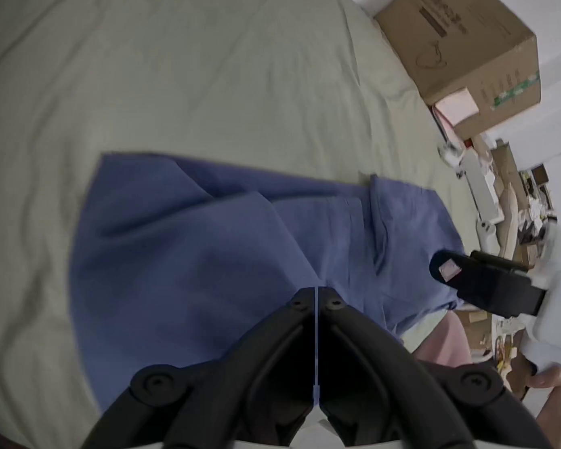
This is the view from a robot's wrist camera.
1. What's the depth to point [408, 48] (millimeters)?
Approximately 611 millimeters.
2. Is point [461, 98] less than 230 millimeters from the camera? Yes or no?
No.
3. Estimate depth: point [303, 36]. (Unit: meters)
Approximately 0.288 meters.
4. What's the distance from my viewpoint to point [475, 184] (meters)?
Approximately 0.589 meters.
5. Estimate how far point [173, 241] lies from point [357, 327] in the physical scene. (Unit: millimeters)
Approximately 112 millimeters.
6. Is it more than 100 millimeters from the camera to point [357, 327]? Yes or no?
No.
